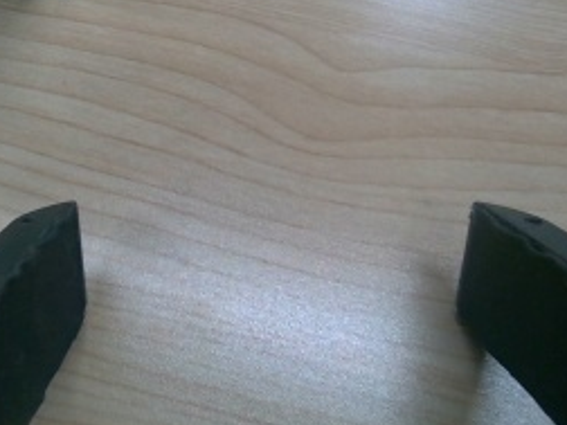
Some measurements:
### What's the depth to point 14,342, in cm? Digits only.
6.2

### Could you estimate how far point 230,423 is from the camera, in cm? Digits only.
9.1

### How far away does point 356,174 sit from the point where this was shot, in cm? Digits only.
11.9

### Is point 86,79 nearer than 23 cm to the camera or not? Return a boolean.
True

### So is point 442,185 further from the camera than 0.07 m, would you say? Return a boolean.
True

